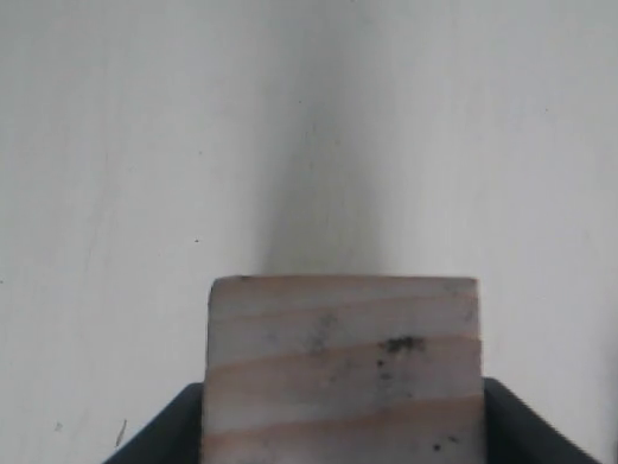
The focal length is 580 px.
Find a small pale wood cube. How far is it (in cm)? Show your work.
Location: (344, 414)
Edge pixels: (202, 423), (483, 419)
Apparent size = √((483 − 202)² + (423 − 419)²) = 281 px
Physical size ≈ 4.7 cm
Distance from the camera = focal length × physical size / apparent size = 580 × 4.7 / 281 = 9.7 cm
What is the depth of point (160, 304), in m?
0.330
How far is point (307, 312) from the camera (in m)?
0.103
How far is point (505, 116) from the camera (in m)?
0.379
